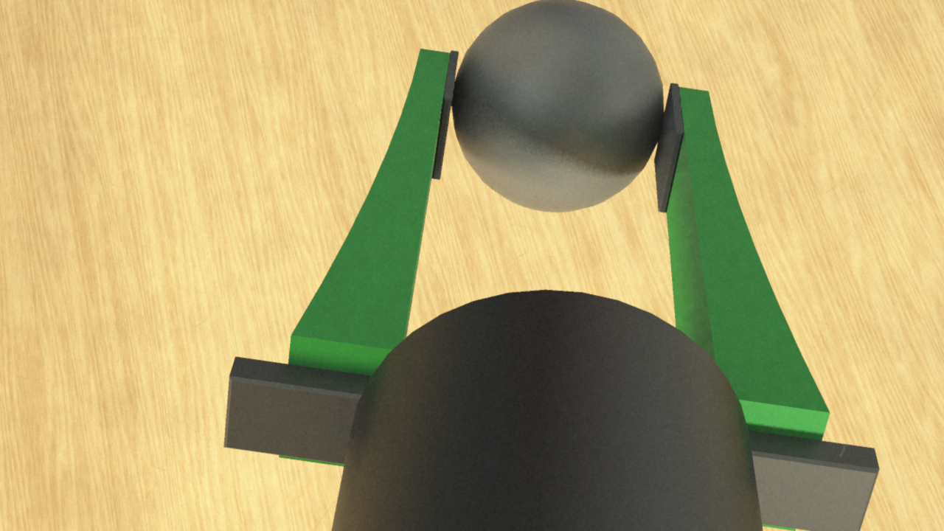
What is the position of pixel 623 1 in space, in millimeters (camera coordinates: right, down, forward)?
(147, -255, 1685)

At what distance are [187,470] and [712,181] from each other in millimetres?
1180

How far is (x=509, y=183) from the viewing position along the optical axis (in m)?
0.34

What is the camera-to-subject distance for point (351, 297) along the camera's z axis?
10.19 inches

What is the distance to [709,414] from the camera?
0.734 ft

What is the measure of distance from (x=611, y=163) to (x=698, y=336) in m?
0.07

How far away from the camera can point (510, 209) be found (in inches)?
61.69

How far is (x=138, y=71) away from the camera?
1652 mm

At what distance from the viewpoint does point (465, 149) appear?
346 millimetres

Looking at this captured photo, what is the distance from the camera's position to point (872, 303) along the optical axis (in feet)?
4.96

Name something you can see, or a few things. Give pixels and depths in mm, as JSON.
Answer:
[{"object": "ball", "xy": [557, 105], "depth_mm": 330}]

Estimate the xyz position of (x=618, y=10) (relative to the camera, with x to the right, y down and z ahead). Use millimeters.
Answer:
(141, -246, 1679)

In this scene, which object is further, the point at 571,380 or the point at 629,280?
the point at 629,280

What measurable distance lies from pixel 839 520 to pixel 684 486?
0.06 meters

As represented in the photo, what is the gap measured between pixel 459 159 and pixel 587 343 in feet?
4.52

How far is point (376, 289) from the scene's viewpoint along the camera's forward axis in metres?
0.26

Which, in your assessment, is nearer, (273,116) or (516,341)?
(516,341)

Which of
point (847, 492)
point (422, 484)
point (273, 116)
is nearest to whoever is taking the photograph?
point (422, 484)
